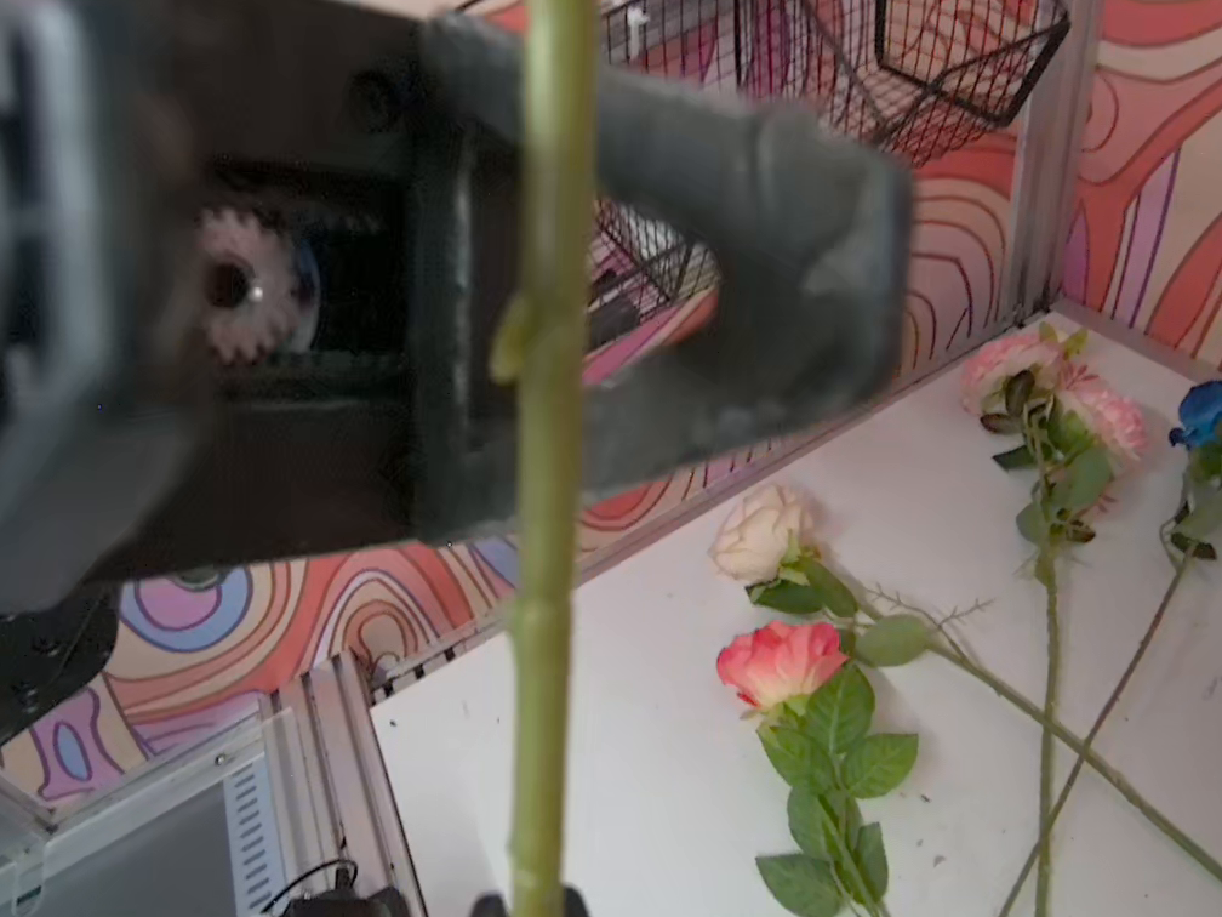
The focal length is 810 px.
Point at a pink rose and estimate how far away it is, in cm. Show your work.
Location: (776, 661)
Endpoints: (727, 683), (839, 640)
Apparent size = √((839 − 727)² + (683 − 640)²) = 120 px
Real size ≈ 7.8 cm
Depth = focal length × real size ÷ apparent size = 810 × 7.8 ÷ 120 = 52.6 cm
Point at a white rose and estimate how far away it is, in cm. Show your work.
Location: (769, 524)
Endpoints: (724, 574), (802, 496)
Apparent size = √((802 − 724)² + (574 − 496)²) = 110 px
Real size ≈ 8.1 cm
Depth = focal length × real size ÷ apparent size = 810 × 8.1 ÷ 110 = 59.6 cm
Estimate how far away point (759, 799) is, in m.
0.53
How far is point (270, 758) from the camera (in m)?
0.66
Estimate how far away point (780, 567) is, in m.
0.61
